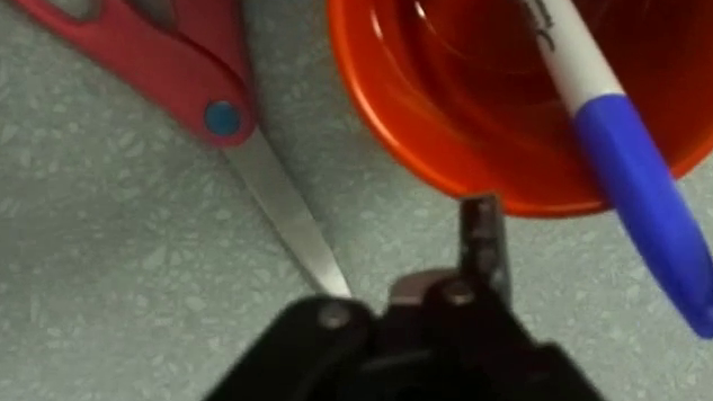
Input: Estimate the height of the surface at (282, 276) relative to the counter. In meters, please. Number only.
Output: 0.000
